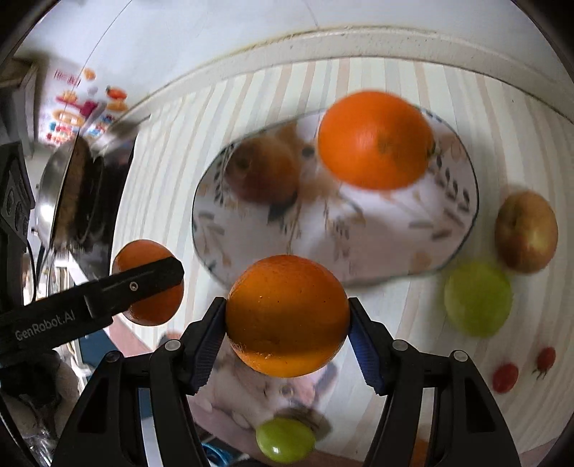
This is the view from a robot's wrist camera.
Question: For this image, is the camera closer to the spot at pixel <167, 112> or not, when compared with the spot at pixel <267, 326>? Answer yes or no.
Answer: no

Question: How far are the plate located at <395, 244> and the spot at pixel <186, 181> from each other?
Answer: 276 mm

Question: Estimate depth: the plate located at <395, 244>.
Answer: 162 mm

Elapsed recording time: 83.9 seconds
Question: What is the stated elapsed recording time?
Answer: The stated elapsed recording time is 83.9 seconds.

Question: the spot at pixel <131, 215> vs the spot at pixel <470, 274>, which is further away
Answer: the spot at pixel <131, 215>

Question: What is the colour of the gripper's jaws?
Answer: The gripper's jaws are black.

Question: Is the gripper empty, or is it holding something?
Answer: It is holding something.

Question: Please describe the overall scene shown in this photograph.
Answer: A black gripper reaches over a striped surface and holds a round orange fruit between its jaws. Behind it is a pale oval dish with other round, fruit-like items on it, and more fruit-like items lie around the surface. Bright spots of reflected light appear across much of the image.

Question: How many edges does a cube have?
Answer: A cube has twelve edges.

